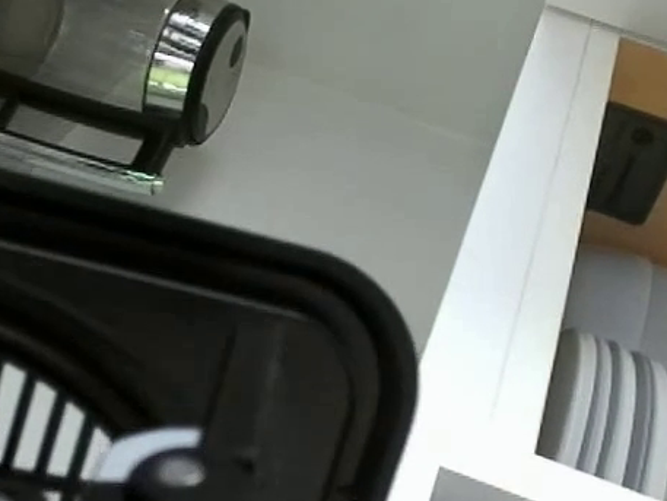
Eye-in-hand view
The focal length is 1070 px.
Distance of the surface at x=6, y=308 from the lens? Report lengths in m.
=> Roughly 0.171 m.
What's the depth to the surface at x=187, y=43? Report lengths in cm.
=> The surface at x=187, y=43 sits about 90.8 cm away.
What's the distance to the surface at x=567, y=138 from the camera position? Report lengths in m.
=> Close to 0.567 m.
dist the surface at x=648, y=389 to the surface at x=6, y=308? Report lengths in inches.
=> Roughly 15.8 in in a straight line.
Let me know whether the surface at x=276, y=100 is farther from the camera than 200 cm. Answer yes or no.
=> no
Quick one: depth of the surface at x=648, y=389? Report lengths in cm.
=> About 51.1 cm from the camera.
